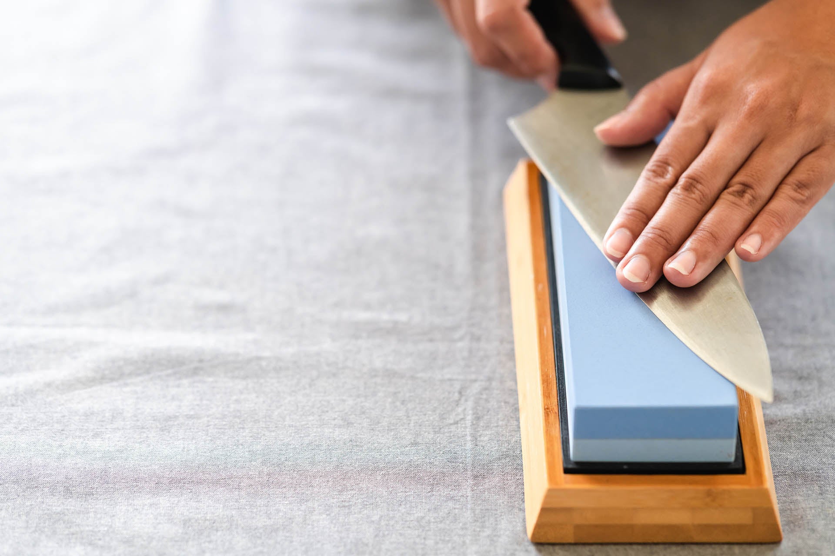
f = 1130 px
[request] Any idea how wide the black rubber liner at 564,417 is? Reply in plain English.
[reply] roughly 2.7 inches
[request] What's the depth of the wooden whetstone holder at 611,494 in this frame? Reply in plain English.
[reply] The wooden whetstone holder at 611,494 sits about 17.2 inches away.
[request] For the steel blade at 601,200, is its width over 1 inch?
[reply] yes
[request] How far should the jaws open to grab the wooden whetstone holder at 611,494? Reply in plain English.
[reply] Around 3.7 inches, I'd say.
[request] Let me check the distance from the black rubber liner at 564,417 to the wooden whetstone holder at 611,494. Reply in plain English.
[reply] The distance is about 1.5 inches.
